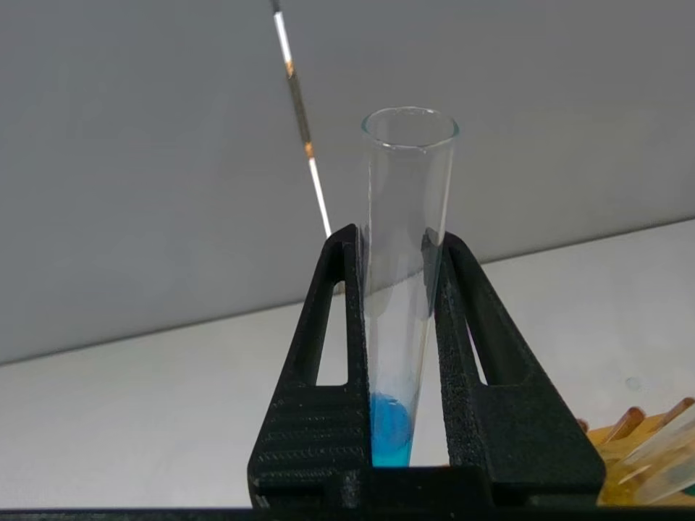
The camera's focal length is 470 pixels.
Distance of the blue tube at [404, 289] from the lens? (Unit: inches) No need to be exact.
5 in
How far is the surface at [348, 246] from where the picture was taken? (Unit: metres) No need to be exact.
0.12 m
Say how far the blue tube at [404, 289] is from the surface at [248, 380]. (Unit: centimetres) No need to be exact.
28 cm
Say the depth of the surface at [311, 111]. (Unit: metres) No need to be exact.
0.28 m
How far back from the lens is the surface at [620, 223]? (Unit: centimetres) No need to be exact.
41 cm
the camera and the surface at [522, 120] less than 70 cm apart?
yes
